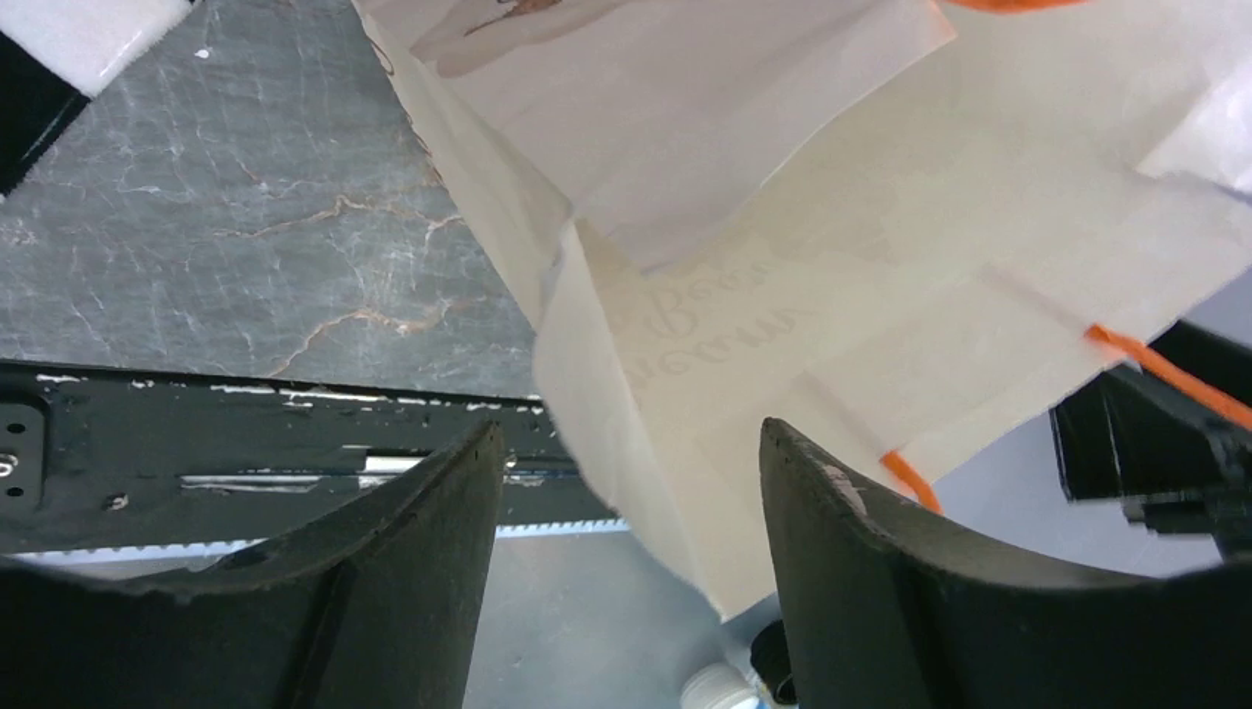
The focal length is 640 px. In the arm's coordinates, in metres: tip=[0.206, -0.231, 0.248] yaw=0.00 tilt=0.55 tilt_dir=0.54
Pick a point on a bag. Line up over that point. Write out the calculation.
Bag: pixel (871, 306)
Spot straight below the gripper: (410, 155)
Gap right in the image ≈ 0.108 m
Gap up in the image ≈ -0.009 m
Image right, in the arm's axes = (cos(yaw), sin(yaw)) = (cos(0.00), sin(0.00)) = (1.000, 0.000)
Image up, in the arm's axes = (-sin(yaw), cos(yaw)) = (0.000, 1.000)
Move = gap right · image right + gap up · image up = 0.108 · (1.000, 0.000) + (-0.009) · (0.000, 1.000) = (0.108, -0.009) m
Goal = tip + move = (0.206, -0.231) + (0.108, -0.009) = (0.314, -0.240) m
Length of the move = √(0.108² + (-0.009)²) = 0.108 m
Lined up before moving (within 0.02 m)? 0.108 ≥ 0.02, so no
